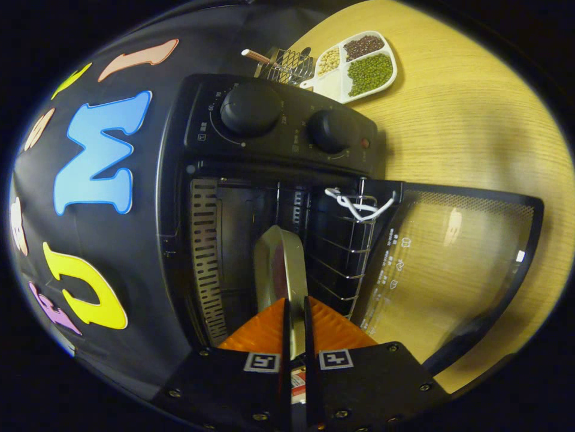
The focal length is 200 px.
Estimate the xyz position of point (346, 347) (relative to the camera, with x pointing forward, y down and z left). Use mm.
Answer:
(68, 72, -28)

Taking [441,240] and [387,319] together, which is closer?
[441,240]

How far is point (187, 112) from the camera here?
0.297 ft

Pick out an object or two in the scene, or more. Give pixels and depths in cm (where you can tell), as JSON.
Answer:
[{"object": "plate", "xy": [280, 270]}, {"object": "rack", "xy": [337, 252], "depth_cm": 15.9}, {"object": "oven", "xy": [265, 180]}]

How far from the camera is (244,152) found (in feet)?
0.358

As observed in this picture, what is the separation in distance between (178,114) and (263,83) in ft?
0.205

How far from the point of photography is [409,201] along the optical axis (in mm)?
148

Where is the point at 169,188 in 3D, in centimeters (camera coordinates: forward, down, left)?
(9.9, -1.9, 7.1)

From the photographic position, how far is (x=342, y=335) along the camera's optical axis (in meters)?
0.081

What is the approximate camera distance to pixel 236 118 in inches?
3.77

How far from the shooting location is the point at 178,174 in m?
0.099

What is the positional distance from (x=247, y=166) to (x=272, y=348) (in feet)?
0.388

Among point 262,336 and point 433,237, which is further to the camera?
point 433,237

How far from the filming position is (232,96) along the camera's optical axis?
0.303 ft

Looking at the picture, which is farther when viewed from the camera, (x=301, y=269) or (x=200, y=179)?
(x=301, y=269)

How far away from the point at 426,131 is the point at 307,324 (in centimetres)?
19.7

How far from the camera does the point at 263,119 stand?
0.101m

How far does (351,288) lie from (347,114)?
0.535ft
